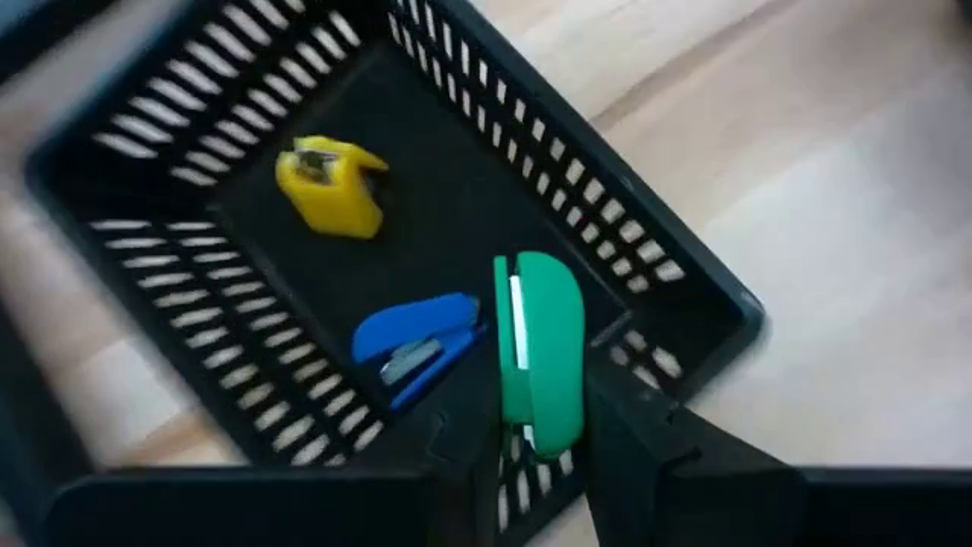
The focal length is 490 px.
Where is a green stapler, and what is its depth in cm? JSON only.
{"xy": [541, 357], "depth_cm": 8.9}
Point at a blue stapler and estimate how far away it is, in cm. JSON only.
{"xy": [413, 342], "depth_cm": 15.5}
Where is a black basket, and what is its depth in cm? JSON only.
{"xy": [181, 167], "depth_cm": 15.8}
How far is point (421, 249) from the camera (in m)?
0.17
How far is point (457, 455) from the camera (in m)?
0.06
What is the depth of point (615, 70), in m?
0.16
